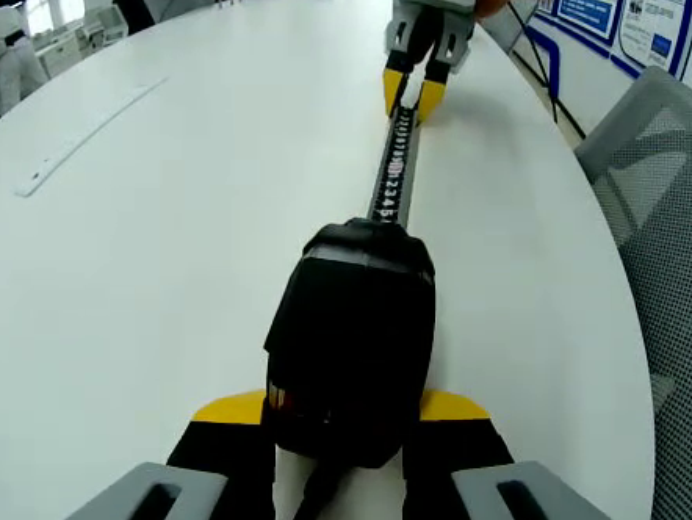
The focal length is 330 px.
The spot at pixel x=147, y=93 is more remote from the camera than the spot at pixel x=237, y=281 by 200 millimeters.
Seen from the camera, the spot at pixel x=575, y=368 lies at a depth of 153 millimeters.
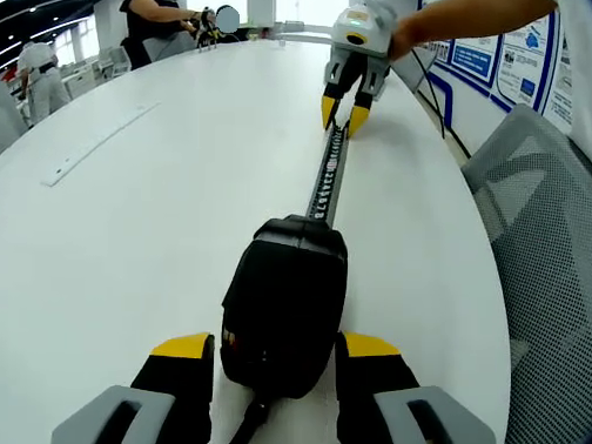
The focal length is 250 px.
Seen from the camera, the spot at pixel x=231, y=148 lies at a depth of 304 millimeters.
